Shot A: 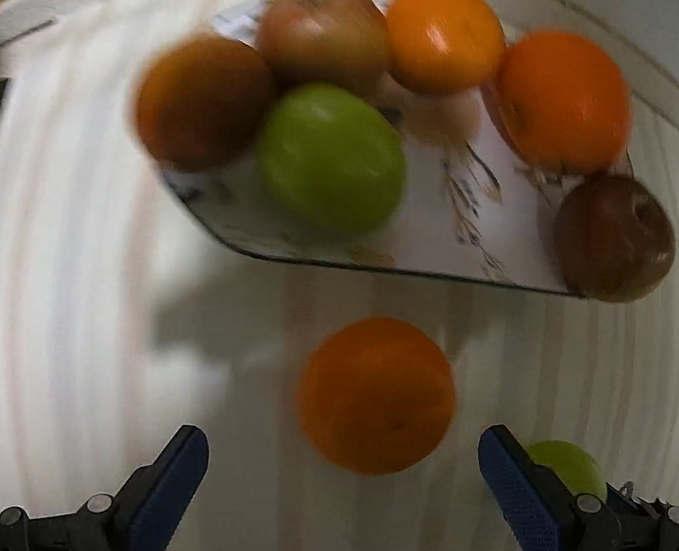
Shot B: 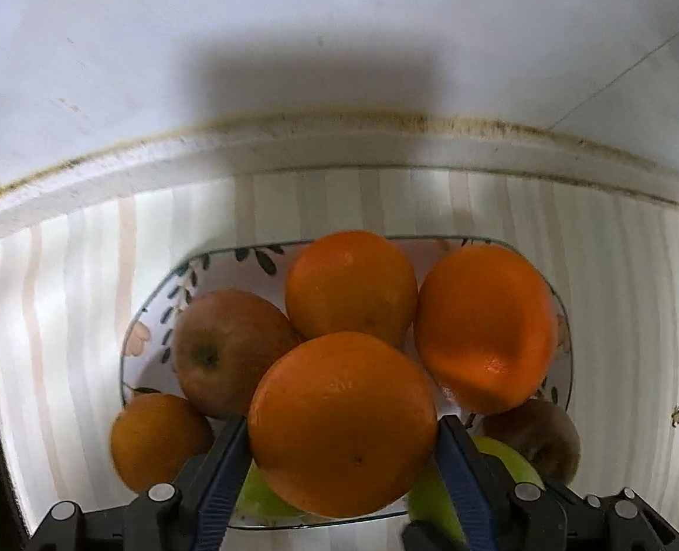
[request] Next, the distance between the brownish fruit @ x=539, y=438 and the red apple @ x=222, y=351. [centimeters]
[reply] roughly 15.6 cm
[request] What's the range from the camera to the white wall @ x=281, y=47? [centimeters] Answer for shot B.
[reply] roughly 12.9 cm
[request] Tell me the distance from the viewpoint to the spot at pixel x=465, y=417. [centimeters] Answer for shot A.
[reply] roughly 17.5 cm
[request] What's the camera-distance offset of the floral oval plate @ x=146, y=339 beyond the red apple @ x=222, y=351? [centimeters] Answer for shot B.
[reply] roughly 3.9 cm
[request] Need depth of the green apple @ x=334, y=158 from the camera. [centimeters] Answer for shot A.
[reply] roughly 12.2 cm
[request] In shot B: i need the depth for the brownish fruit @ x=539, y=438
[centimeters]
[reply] roughly 14.6 cm
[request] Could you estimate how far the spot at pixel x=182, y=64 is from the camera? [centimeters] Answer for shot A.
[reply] roughly 10.8 cm
